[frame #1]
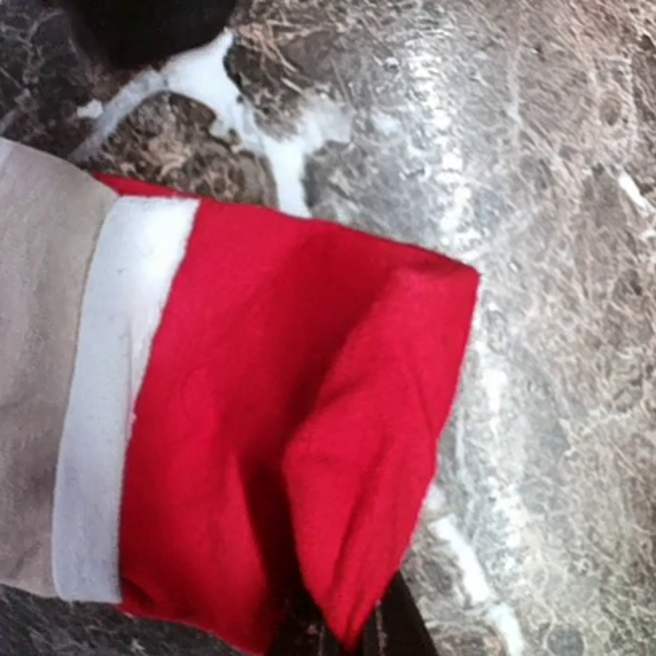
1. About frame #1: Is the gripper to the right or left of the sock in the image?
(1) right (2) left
(1) right
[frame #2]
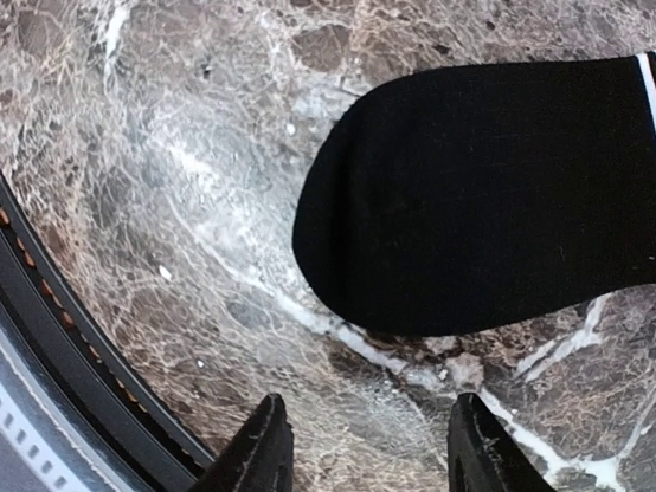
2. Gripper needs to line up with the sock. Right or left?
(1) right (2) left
(1) right
